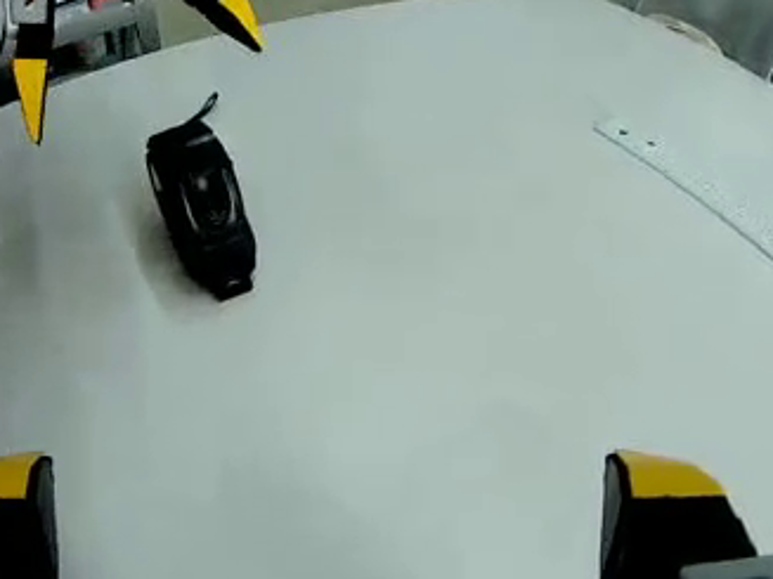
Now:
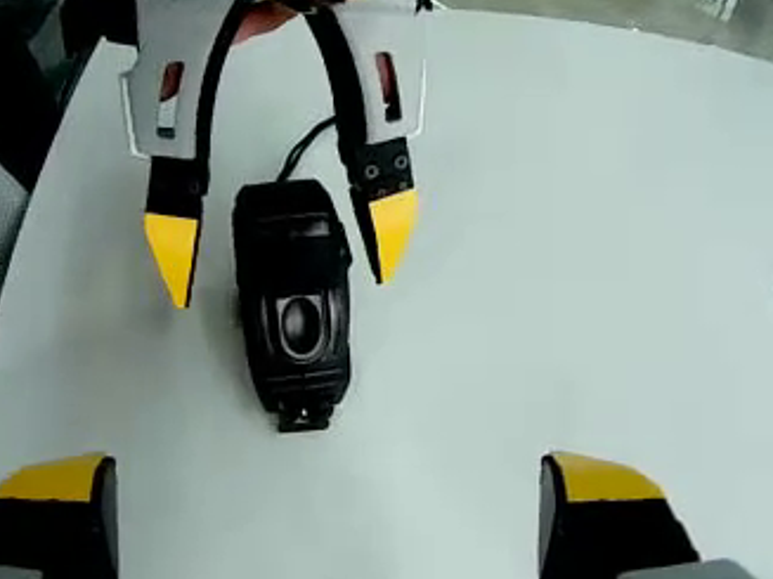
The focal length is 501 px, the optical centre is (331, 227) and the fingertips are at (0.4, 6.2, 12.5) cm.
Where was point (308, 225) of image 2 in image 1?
[198, 136]
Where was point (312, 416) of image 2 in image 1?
[239, 281]
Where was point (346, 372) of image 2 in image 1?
[252, 242]
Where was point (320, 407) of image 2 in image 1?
[244, 272]
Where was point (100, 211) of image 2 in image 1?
[40, 215]
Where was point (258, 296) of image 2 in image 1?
[177, 190]
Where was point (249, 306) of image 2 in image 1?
[171, 207]
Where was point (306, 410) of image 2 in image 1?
[231, 275]
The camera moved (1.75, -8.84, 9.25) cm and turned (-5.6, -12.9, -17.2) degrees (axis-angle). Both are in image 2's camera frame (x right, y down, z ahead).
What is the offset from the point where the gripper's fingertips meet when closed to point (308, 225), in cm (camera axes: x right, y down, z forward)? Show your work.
In image 1: (198, 136)
Lens distortion: small
Corrected for the turn = (198, 136) rotated by (5.6, 12.9, 17.2) degrees = (350, 69)
Shift in y = 69 - 225 = -156 px
Pixels from centre = 69 - 227 = -158 px
Depth = (focal length · move down - pixels from centre · move ahead) / shift = (501 · (-8.84) - (-158) · 9.25) / (-156) = (-4428.84 - (-1461.5)) / (-156) = -2967.34 / (-156) = 19.0 cm
Right of the camera = (x - centre x) · depth / focal length = (308 - 331) · 19.0 / 501 = -0.9 cm
Down from the camera = (y - centre y) · depth / focal length = (225 - 227) · 19.0 / 501 = -0.1 cm
Offset = (right, down, depth) - fingertips = (-0.9, -0.1, 19.0) - (0.4, 6.2, 12.5) = (-1.3, -6.3, 6.5) cm
Between the fingers? no
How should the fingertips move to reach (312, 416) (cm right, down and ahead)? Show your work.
In image 1: (239, 281)
Lens distortion: small
Corrected for the turn = (239, 281) rotated by (5.6, 12.9, 17.2) degrees = (347, 220)
Shift in y = 220 - 416 = -196 px
Pixels from centre = 220 - 227 = -7 px
Depth = (focal length · move down - pixels from centre · move ahead) / shift = (501 · (-8.84) - (-7) · 9.25) / (-196) = (-4428.84 - (-64.75)) / (-196) = -4364.09 / (-196) = 22.3 cm
Right of the camera ≈ -0.9 cm
Down from the camera ≈ 8.9 cm
Offset = (right, down, depth) - fingertips = (-0.9, 8.9, 22.3) - (0.4, 6.2, 12.5) = (-1.3, 2.7, 9.8) cm
Between the fingers? no
